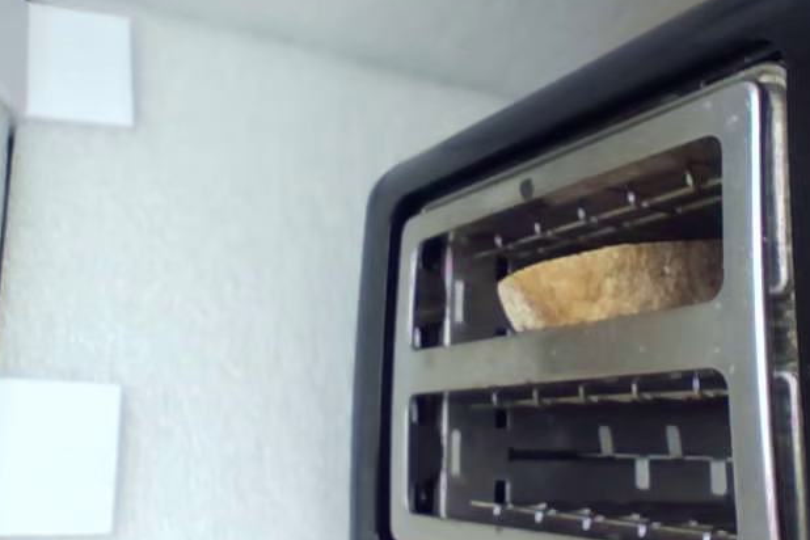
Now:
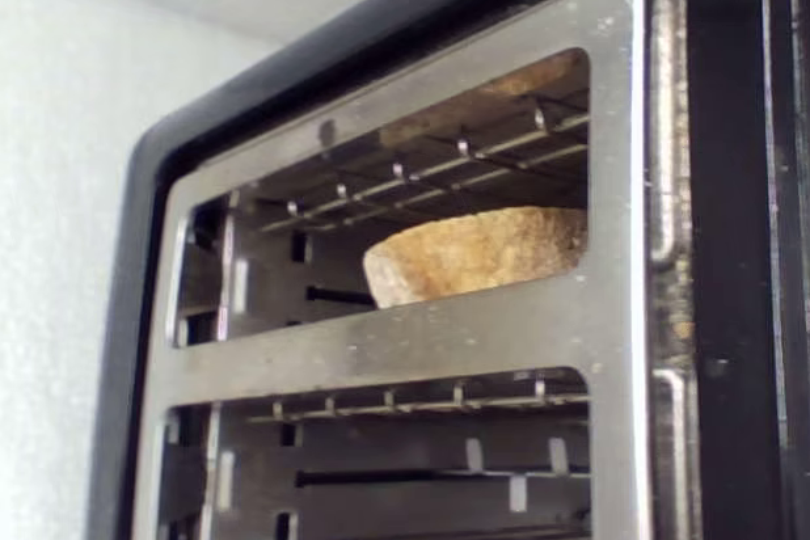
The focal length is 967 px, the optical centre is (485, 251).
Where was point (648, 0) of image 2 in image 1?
[762, 102]
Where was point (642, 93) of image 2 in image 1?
[759, 172]
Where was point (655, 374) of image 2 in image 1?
[775, 375]
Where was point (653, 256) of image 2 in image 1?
[771, 290]
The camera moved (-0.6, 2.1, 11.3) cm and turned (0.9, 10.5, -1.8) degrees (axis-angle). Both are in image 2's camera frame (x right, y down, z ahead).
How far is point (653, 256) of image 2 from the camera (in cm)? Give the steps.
Same point in image 1: (771, 290)
Lens distortion: small
Corrected for the turn = (771, 290) rotated by (-0.9, -10.5, 1.8) degrees = (585, 310)
Disparity in x = 585 - 653 = -68 px
Pixels from centre = 585 - 485 = 100 px
Depth = (focal length · move right - pixels from centre · move ahead) / disparity = (967 · (-0.6) - 100 · 11.3) / (-68) = (-580.2 - 1130) / (-68) = -1710.2 / (-68) = 25.2 cm
